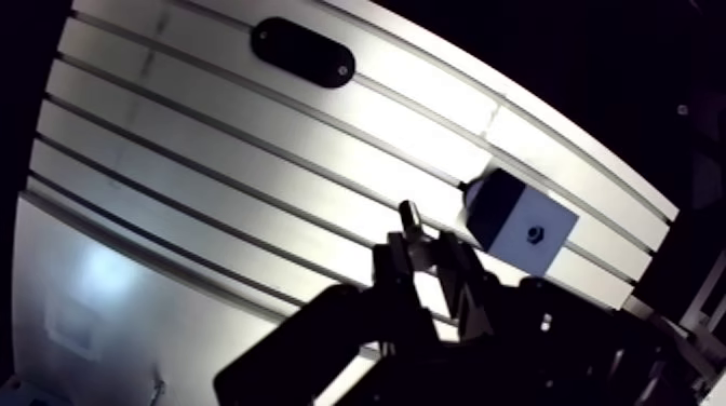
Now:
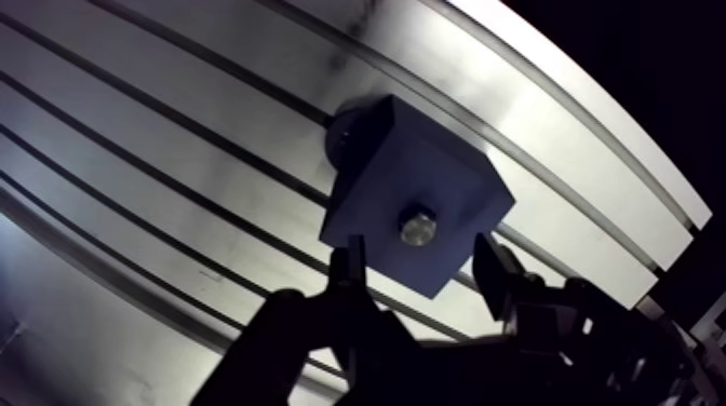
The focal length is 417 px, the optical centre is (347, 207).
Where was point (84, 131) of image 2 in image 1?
[275, 204]
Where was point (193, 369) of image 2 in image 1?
hidden
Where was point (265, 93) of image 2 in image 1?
[427, 172]
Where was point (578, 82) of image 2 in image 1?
[595, 147]
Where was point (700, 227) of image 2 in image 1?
[672, 220]
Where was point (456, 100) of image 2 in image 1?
[534, 168]
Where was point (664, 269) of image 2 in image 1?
[655, 250]
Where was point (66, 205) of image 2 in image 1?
[246, 265]
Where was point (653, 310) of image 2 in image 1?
[642, 311]
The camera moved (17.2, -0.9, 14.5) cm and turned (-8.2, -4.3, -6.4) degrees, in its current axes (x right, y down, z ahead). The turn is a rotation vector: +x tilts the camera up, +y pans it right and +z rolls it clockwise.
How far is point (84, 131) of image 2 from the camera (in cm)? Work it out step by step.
Match in image 1: (275, 204)
Lens distortion: too large to triangulate
Estimated depth: about 27.9 cm
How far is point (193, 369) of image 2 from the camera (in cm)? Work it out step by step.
Match in image 1: hidden, so can't triangulate
Estimated depth: about 36.7 cm
